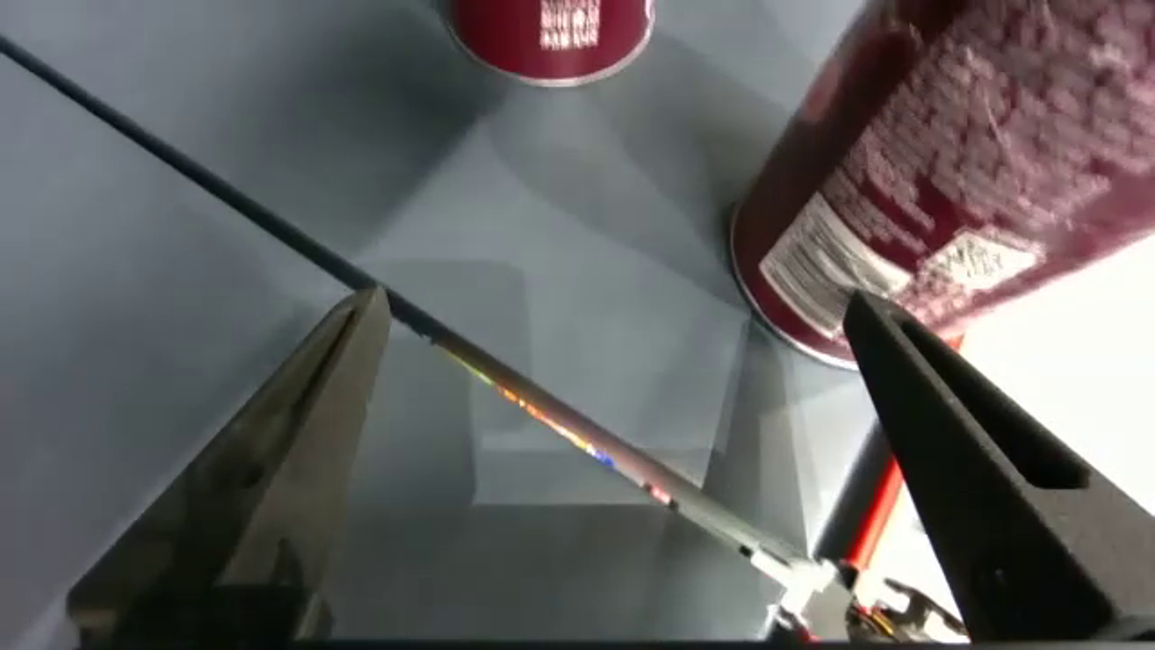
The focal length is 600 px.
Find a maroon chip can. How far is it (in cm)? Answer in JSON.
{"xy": [554, 42], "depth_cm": 16.8}
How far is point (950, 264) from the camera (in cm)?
10.2
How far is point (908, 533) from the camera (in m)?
0.143
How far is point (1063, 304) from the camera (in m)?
0.170
